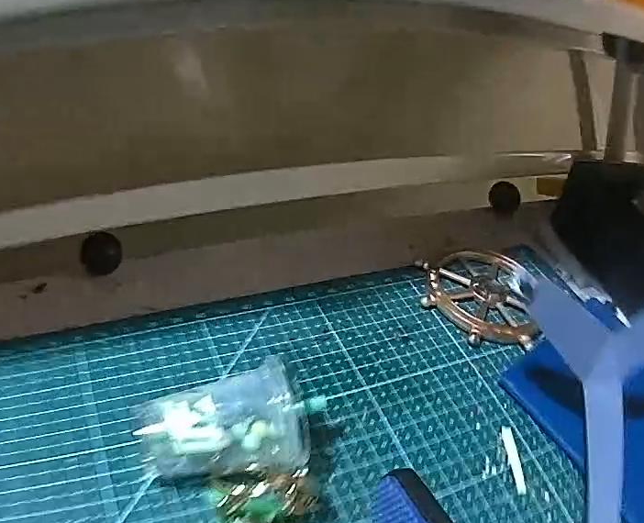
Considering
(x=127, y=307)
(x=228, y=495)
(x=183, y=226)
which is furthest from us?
(x=183, y=226)

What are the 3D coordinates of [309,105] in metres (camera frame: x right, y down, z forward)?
(-0.004, -0.090, 0.324)

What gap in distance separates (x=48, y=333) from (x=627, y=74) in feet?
1.150

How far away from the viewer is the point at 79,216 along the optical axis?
226 millimetres

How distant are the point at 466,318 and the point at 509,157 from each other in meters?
0.142

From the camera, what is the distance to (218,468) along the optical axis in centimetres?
15.2

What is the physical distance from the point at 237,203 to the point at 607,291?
199mm

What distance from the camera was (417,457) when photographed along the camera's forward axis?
0.185 metres

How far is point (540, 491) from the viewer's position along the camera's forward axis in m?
0.181

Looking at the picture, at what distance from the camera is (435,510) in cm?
9.8

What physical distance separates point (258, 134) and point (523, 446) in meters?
0.211

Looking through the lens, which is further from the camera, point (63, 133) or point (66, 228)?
point (63, 133)

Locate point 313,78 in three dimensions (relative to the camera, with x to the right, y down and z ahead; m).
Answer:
(-0.001, -0.106, 0.319)

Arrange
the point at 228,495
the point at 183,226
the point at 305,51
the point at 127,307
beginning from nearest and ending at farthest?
the point at 228,495
the point at 127,307
the point at 183,226
the point at 305,51

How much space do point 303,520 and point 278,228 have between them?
14.3 centimetres

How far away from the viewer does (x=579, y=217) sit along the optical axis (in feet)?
0.987

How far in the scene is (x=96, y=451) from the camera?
6.45 inches

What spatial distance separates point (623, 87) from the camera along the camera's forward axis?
31.3 centimetres

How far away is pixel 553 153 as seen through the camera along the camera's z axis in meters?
0.342

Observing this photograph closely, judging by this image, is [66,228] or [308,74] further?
[308,74]

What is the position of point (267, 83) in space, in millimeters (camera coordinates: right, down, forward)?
(-27, -100, 307)

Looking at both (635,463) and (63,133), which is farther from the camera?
(63,133)

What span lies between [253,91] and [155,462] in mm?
217
